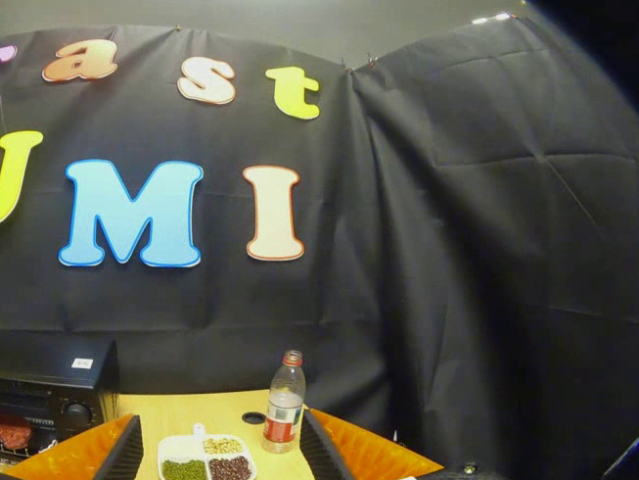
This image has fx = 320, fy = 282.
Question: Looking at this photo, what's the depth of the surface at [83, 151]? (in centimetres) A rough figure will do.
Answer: 59 centimetres

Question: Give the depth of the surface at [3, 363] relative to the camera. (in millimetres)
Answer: 230 millimetres

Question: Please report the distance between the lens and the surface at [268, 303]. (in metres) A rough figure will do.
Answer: 0.78 metres

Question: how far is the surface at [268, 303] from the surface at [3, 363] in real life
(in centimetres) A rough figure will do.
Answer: 62 centimetres

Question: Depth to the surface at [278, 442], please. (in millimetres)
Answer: 406 millimetres

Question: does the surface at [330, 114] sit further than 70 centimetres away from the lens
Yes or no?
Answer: yes

